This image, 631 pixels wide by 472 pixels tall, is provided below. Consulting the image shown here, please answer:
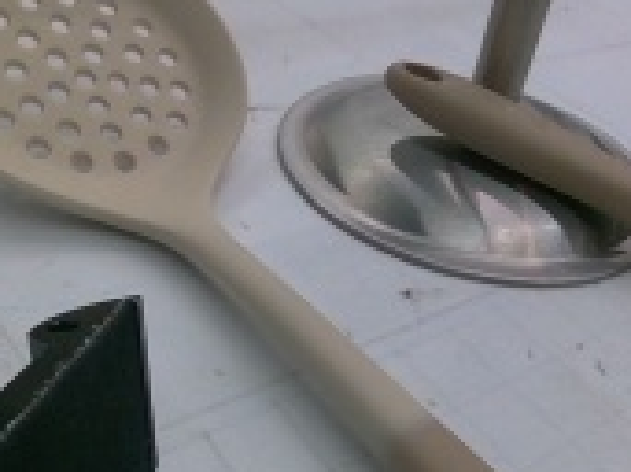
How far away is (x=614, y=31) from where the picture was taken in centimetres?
46.2

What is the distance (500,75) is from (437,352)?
0.112 meters

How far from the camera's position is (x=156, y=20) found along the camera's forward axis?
0.949 ft

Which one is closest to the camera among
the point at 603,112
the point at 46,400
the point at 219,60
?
the point at 46,400

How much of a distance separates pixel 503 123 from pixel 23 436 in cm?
23.1

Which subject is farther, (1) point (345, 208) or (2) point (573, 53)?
(2) point (573, 53)

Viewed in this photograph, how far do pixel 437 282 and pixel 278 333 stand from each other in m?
0.063

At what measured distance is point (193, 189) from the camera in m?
0.257

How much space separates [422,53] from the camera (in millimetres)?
395

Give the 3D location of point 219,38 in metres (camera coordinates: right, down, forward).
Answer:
(-0.033, -0.068, 0.290)

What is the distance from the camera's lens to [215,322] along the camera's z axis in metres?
0.219

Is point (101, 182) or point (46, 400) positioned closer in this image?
point (46, 400)

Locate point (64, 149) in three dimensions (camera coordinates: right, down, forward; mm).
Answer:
(-77, -26, 256)

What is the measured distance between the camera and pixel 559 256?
26.1cm

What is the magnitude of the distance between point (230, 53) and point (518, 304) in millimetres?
133

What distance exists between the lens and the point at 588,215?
0.280 m

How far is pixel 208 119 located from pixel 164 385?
0.111 metres

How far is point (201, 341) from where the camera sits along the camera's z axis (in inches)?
8.36

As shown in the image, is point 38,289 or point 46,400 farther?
point 38,289

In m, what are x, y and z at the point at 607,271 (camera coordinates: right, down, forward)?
(0.096, 0.011, 0.258)

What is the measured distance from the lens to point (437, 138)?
0.307m

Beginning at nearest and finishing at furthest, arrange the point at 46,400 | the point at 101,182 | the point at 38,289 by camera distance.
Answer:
the point at 46,400 → the point at 38,289 → the point at 101,182

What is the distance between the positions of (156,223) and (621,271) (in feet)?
0.495
